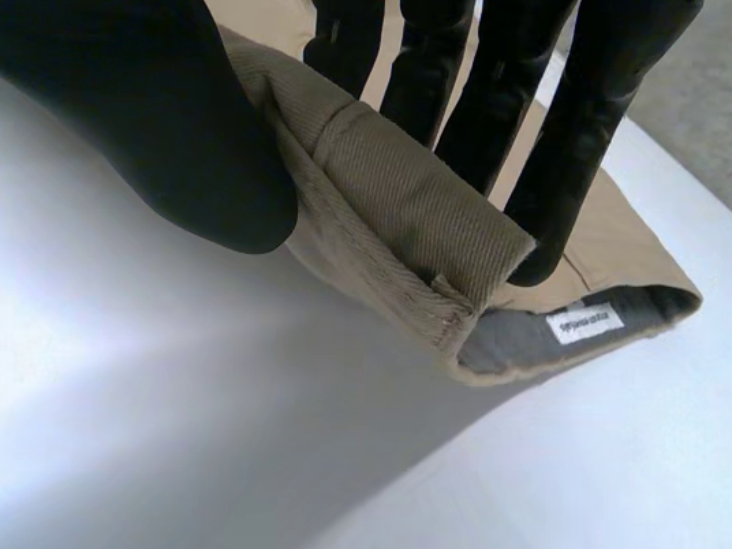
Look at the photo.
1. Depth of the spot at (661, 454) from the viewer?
Around 13.5 in.
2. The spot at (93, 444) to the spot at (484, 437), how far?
approx 7.9 in
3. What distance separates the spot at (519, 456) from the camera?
Its depth is about 12.1 in.
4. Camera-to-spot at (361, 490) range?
Looks like 10.6 in.
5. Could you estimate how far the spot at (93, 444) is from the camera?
Close to 9.5 in.
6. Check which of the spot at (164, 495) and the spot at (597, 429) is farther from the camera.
The farther one is the spot at (597, 429).
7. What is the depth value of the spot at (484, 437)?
It's about 12.0 in away.
